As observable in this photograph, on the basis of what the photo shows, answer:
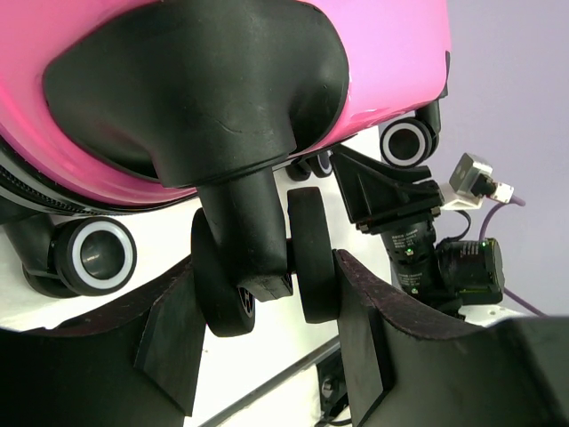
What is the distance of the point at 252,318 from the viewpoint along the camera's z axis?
13.2 cm

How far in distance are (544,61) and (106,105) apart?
84.0 centimetres

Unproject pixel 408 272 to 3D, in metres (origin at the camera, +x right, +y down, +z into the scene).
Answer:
(0.147, 0.056, 0.407)

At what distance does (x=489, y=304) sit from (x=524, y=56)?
56.9cm

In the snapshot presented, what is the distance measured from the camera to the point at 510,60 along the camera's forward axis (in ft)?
2.268

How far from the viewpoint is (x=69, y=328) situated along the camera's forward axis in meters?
0.071

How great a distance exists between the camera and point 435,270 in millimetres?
400

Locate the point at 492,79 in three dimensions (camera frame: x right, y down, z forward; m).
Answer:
(0.435, -0.299, 0.713)

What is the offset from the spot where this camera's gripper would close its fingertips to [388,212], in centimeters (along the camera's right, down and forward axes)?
(12.1, -2.9, 22.9)

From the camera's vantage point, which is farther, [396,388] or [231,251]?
[231,251]

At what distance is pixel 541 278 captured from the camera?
68.8cm

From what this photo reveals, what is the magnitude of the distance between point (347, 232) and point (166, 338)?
1.865 ft

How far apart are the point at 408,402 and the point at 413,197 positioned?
0.330 meters

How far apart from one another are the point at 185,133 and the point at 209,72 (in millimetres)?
16

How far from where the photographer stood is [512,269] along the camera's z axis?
0.717m

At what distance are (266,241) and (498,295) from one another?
365mm

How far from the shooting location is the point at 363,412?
9.6 cm

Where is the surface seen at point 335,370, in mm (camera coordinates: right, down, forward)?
(86, 235, 564)

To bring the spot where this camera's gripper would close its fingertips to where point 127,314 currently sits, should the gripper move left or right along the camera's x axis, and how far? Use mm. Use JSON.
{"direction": "left", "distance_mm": 30}

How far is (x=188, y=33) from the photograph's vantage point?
3.05 inches

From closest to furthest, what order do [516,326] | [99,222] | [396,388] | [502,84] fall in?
[516,326] < [396,388] < [99,222] < [502,84]

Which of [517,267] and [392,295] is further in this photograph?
[517,267]

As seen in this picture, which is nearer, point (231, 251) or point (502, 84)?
point (231, 251)

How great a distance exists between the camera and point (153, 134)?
91 millimetres

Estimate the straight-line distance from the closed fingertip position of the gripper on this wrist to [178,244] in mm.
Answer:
222

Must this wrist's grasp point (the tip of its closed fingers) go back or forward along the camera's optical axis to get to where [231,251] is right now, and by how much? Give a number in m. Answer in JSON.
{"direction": "back", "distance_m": 0.041}

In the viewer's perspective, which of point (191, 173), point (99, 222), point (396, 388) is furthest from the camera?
point (99, 222)
